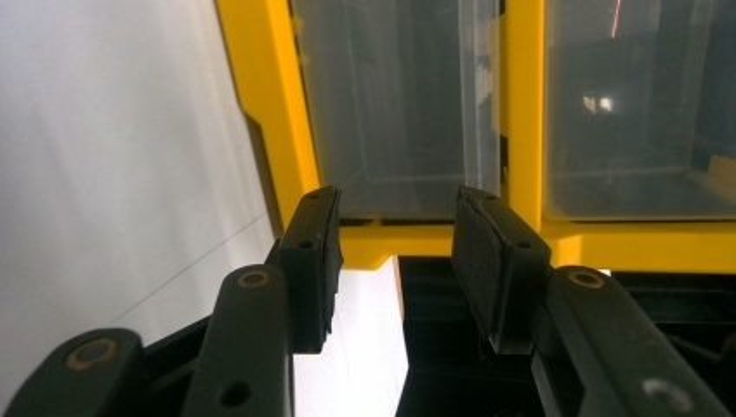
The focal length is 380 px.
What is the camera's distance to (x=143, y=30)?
0.117 m

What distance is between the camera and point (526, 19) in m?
0.126

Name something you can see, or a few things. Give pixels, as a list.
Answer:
- clear drawer [400, 105]

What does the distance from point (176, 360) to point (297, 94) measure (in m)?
0.117

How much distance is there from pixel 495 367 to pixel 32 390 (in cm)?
125.1

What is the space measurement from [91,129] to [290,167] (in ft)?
0.244

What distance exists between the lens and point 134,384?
54mm

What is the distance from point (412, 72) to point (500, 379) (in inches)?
46.03

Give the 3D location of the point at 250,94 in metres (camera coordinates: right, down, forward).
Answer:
(-0.048, -0.047, 0.156)

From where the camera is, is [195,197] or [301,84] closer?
[195,197]

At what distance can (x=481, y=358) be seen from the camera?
115.0 centimetres

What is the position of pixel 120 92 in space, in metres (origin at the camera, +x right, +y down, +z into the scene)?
(-0.072, -0.034, 0.110)

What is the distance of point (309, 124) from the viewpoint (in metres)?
0.164

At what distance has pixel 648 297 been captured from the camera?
64.46 inches

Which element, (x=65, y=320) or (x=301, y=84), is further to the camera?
(x=301, y=84)

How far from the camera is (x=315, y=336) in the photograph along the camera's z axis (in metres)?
0.078

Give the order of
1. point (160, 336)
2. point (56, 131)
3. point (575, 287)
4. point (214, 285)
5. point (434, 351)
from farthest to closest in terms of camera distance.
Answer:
point (434, 351)
point (214, 285)
point (160, 336)
point (56, 131)
point (575, 287)

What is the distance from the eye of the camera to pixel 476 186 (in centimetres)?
14.3
